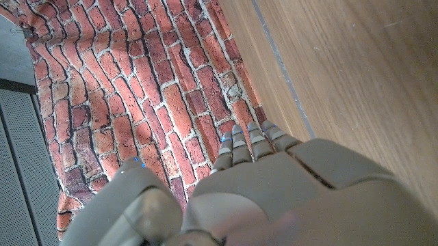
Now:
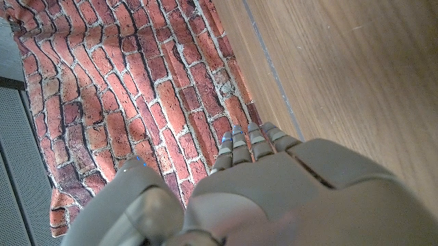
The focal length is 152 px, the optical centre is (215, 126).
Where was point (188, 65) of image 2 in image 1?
[195, 69]
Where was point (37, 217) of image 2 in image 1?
[45, 221]
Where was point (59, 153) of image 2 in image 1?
[66, 156]
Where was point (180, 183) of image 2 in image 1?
[186, 188]
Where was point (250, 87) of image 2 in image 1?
[258, 90]
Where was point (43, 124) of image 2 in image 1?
[52, 127]
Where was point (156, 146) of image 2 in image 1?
[162, 150]
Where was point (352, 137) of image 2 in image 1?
[379, 146]
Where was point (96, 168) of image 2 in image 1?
[102, 172]
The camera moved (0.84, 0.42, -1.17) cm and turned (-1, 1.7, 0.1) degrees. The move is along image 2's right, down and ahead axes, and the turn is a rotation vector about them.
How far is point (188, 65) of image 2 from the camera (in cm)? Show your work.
In image 1: (195, 69)
Lens distortion: small, but non-square pixels can throw off triangulation
Depth ≈ 57.6 cm
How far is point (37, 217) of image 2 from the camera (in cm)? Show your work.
In image 1: (45, 221)
Lens distortion: small, but non-square pixels can throw off triangulation
Depth ≈ 101.6 cm
